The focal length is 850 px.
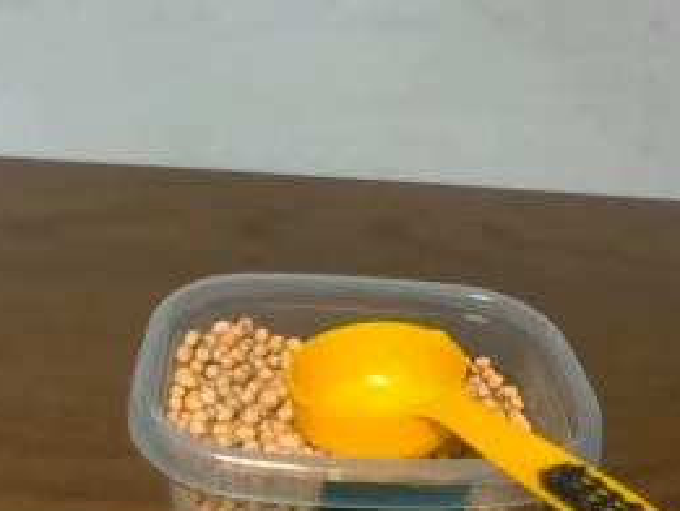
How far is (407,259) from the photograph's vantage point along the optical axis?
528 millimetres

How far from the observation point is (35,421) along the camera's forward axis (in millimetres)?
364

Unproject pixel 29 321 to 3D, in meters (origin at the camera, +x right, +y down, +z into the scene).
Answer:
(-0.157, 0.034, 0.430)

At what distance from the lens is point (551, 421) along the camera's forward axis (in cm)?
30.5

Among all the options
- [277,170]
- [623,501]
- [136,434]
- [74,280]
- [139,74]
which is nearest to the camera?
[623,501]

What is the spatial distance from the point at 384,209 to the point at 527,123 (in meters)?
0.13

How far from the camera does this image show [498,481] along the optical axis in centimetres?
25.2

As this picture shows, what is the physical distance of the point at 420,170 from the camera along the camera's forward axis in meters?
0.63

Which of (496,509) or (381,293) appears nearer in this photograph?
(496,509)

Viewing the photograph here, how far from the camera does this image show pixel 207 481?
9.86 inches

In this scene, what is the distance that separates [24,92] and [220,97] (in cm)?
13.1

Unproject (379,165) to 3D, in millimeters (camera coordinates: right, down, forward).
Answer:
(29, -65, 624)

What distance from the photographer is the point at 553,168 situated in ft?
2.09

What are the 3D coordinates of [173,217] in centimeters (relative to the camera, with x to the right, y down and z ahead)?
(-10.7, -2.4, 54.6)

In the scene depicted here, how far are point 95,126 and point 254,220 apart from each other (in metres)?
0.14

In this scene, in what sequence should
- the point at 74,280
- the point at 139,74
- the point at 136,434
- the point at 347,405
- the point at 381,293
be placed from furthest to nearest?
the point at 139,74 → the point at 74,280 → the point at 381,293 → the point at 347,405 → the point at 136,434

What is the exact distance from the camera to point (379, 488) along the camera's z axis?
0.25 metres

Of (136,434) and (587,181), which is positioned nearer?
(136,434)

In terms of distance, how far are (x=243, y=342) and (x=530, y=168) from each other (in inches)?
14.51

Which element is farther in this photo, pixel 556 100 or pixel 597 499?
pixel 556 100

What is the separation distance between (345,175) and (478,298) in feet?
0.96

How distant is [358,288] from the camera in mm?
345

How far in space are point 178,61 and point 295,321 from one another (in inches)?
11.68
